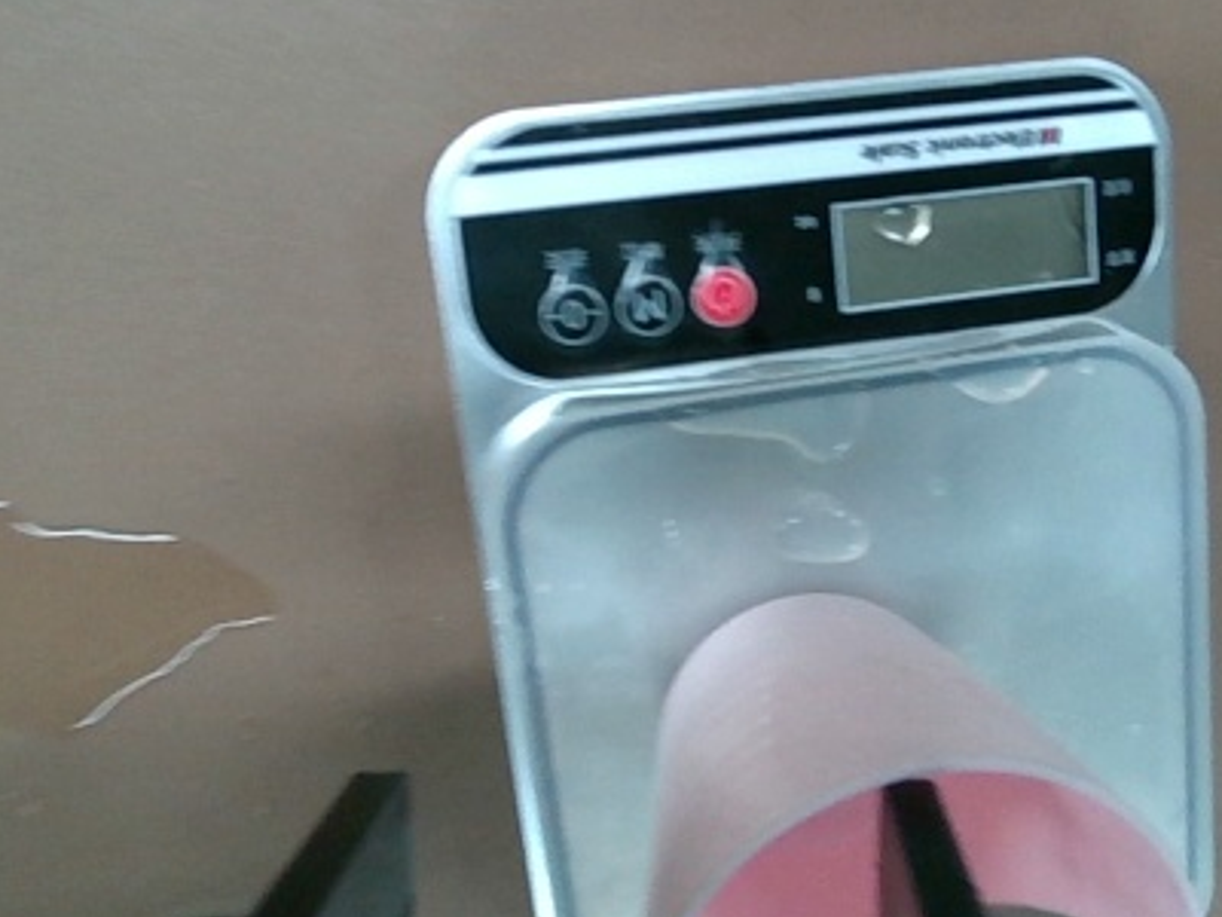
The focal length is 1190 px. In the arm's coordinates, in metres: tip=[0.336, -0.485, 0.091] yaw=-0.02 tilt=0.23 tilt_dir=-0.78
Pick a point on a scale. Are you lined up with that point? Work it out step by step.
Scale: at (817, 554)
Where the gripper would land: (643, 834)
Gap right in the picture: about 0.041 m
Gap up in the picture: about 0.013 m
Picture right, in the arm's axes = (cos(yaw), sin(yaw)) = (cos(-0.02), sin(-0.02)) = (1.000, -0.020)
Picture up, in the arm's axes = (-sin(yaw), cos(yaw)) = (0.020, 1.000)
Move = gap right * picture right + gap up * picture up = 0.041 * (1.000, -0.020) + 0.013 * (0.020, 1.000) = (0.041, 0.012) m
Goal = tip + move = (0.336, -0.485) + (0.041, 0.012) = (0.377, -0.473) m
Length of the move = sqrt(0.041^2 + 0.012^2) = 0.043 m
Lined up (within 0.02 m)? 0.043 >= 0.02, so no
